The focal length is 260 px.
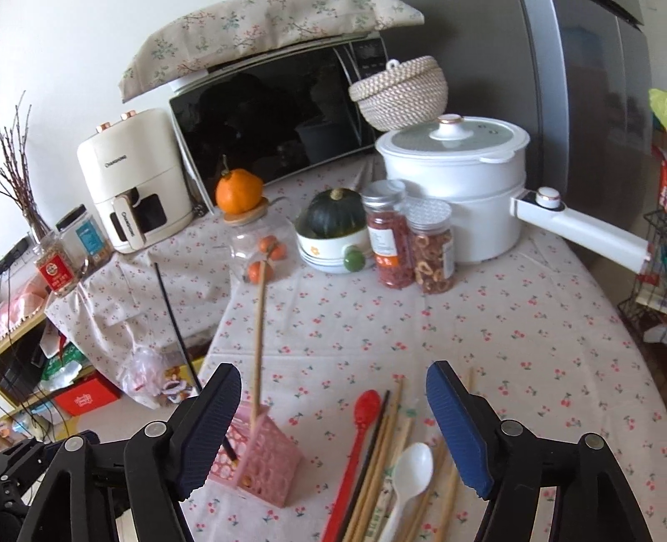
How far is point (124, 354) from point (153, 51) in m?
0.714

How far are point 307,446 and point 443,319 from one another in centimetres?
22.8

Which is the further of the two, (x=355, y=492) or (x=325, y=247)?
(x=325, y=247)

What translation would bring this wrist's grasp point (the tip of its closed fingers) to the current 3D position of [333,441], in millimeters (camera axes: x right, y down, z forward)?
(-3, 132, 164)

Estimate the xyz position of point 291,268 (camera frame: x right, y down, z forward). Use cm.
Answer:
(-7.9, -2.2, 55.6)

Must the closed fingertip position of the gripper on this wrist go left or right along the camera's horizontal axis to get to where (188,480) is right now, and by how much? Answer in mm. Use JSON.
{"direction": "left", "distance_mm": 38}

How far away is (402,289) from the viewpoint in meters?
0.447

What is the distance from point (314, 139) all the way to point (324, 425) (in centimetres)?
53.3

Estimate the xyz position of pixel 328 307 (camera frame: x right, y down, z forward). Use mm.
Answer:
(-10, 39, 455)

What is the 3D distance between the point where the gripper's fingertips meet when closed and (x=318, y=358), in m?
0.265

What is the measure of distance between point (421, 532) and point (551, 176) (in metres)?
0.646

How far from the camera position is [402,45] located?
588mm

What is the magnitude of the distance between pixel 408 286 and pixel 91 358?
811 millimetres

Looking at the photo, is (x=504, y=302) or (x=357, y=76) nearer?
(x=504, y=302)

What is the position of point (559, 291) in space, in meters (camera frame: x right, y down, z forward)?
(0.317, 0.015, 0.351)

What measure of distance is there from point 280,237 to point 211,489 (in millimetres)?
430

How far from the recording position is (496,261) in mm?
436

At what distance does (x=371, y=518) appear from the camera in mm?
215

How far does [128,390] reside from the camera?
565 mm

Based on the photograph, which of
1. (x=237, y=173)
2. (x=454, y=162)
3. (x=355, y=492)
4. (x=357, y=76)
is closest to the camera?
(x=355, y=492)

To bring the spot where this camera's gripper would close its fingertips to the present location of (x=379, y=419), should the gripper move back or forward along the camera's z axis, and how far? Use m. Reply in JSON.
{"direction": "forward", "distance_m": 0.170}

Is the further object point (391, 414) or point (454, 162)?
point (454, 162)

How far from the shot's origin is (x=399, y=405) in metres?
0.308

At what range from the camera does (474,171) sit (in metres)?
0.337

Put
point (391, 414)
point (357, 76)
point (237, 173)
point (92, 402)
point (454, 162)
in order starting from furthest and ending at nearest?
point (92, 402) > point (357, 76) > point (237, 173) > point (454, 162) > point (391, 414)

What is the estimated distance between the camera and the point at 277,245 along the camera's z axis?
575 millimetres

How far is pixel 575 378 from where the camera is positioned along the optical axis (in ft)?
0.832
